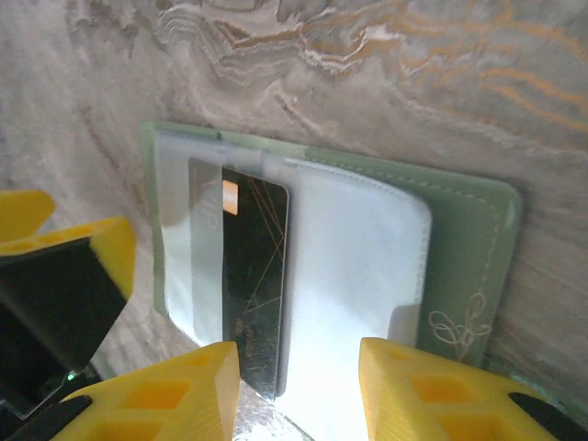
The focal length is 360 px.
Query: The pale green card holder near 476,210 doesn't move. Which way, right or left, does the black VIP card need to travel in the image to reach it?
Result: right
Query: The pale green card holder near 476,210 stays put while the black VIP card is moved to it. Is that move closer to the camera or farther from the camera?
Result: closer
